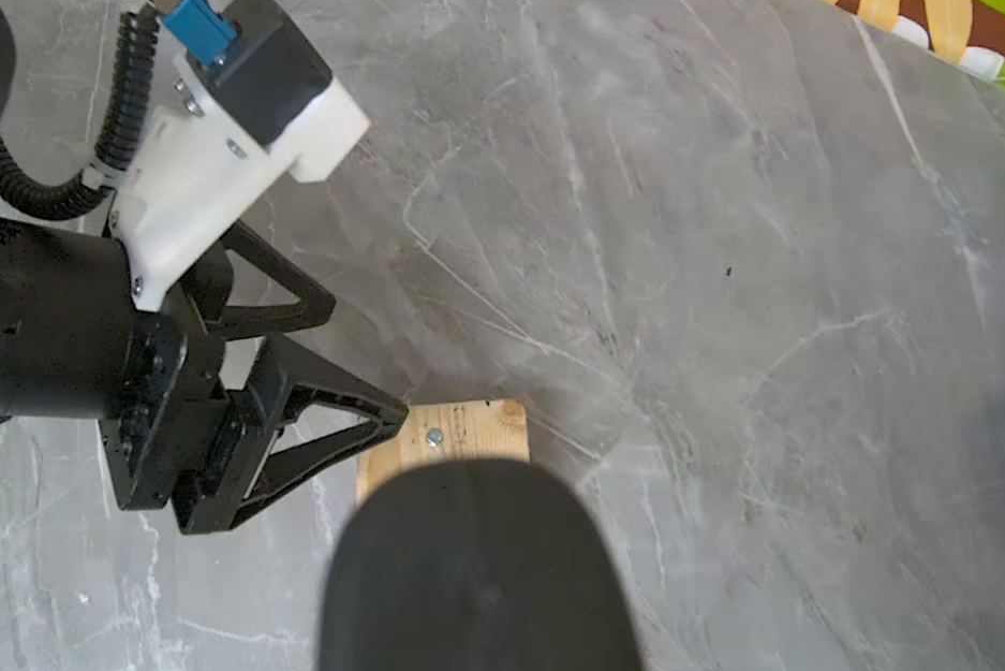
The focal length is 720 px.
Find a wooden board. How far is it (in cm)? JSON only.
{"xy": [481, 427], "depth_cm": 33.1}
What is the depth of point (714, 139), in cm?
43.8
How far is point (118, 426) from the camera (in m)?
0.241
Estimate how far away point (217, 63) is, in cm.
20.8
